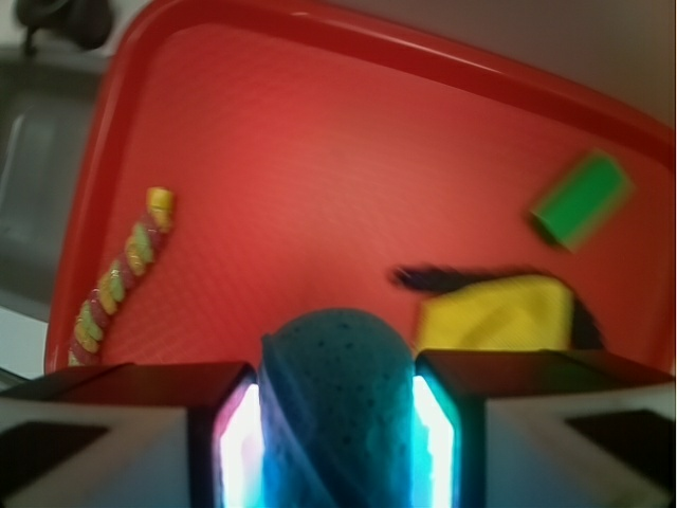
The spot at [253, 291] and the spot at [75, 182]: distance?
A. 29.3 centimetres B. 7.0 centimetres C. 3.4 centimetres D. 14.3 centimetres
D
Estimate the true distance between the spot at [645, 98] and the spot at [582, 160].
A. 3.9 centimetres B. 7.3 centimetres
B
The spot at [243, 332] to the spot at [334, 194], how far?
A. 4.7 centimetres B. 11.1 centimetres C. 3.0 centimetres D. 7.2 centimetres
B
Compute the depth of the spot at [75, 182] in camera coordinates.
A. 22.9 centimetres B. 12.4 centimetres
A
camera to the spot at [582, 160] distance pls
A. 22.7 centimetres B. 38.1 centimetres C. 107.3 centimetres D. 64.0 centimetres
A
